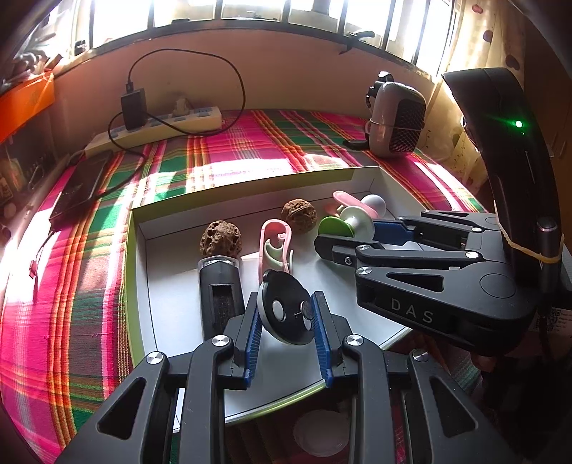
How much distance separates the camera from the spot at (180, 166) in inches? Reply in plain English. Its depth is about 9.3 inches.
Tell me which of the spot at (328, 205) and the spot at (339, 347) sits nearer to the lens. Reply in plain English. The spot at (339, 347), by the look of it.
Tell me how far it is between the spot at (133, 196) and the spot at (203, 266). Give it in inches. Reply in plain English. About 5.8 inches apart.
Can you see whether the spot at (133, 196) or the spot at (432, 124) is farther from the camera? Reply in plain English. The spot at (432, 124).
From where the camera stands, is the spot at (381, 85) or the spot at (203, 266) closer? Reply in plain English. The spot at (203, 266) is nearer the lens.
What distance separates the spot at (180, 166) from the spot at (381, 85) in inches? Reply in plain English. Straight line: 12.2 inches.
